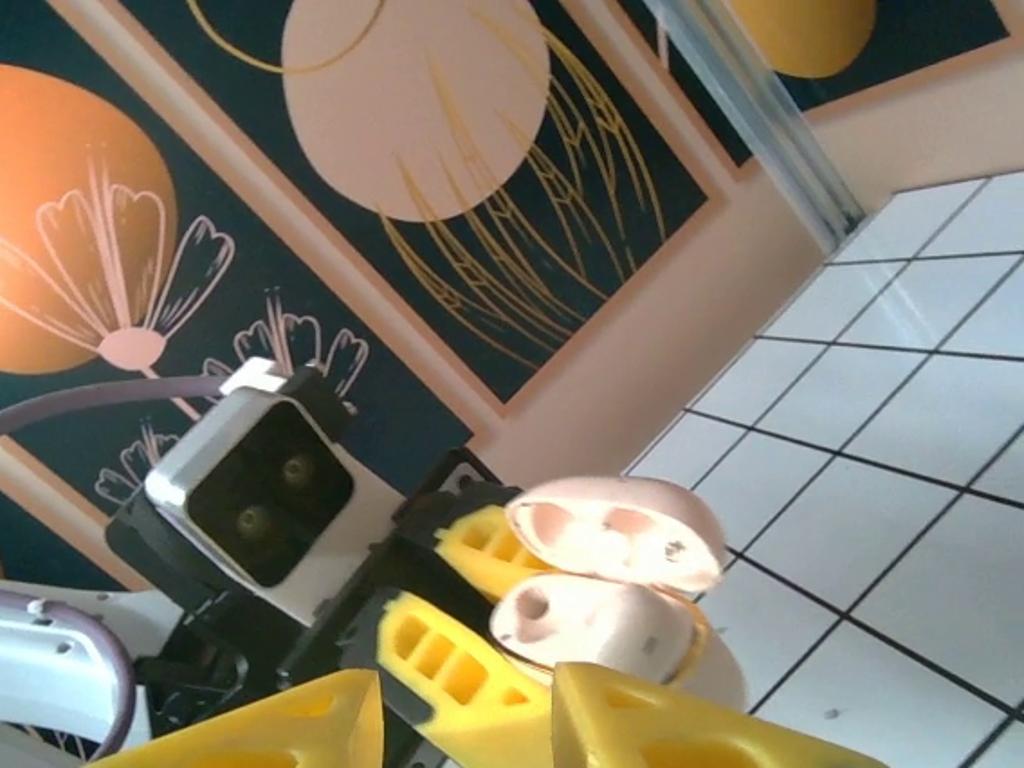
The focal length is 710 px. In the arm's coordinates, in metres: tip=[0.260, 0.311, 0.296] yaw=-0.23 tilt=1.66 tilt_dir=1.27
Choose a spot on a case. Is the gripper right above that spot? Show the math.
Case: pixel (621, 529)
Going straight down, the gripper lands: below the picture
Offset right in the picture ≈ 0.022 m
Offset up in the picture ≈ 0.059 m
Picture right, in the arm's axes = (cos(yaw), sin(yaw)) = (cos(-0.23), sin(-0.23)) = (0.974, -0.228)
Picture up, in the arm's axes = (-sin(yaw), cos(yaw)) = (0.228, 0.974)
Move = offset right × picture right + offset up × picture up = 0.022 × (0.974, -0.228) + 0.059 × (0.228, 0.974) = (0.035, 0.052) m
Goal = tip + move = (0.260, 0.311) + (0.035, 0.052) = (0.295, 0.363) m
Length of the move = √(0.035² + 0.052²) = 0.063 m
Lined up (within 0.02 m)? 0.063 ≥ 0.02, so no
